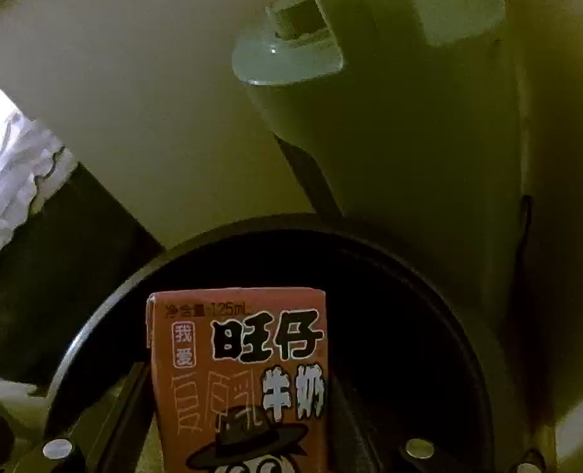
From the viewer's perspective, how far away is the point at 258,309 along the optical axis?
105 mm

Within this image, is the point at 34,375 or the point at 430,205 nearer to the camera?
the point at 430,205

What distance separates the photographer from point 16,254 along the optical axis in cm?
62.5

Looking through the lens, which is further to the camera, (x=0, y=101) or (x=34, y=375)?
(x=0, y=101)

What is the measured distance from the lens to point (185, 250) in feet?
0.82

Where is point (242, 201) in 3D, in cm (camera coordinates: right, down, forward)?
(-6.8, -4.9, 54.9)

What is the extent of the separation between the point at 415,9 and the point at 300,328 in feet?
0.44

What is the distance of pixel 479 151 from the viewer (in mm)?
198

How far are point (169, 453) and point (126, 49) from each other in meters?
0.41

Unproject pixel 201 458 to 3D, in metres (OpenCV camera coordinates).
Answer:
(-0.023, 0.060, 0.092)

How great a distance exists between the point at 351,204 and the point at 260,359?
150mm

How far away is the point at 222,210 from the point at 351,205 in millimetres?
358

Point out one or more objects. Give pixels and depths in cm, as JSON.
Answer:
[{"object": "red milk carton", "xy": [242, 428], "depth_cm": 9.6}]

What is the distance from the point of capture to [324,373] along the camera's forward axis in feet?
0.35

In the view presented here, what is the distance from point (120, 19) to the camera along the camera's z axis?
1.101 ft

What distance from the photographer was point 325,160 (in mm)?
213

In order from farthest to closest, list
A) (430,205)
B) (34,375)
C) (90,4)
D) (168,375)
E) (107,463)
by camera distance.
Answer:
1. (34,375)
2. (90,4)
3. (430,205)
4. (168,375)
5. (107,463)

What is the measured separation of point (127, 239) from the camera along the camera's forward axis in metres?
0.86
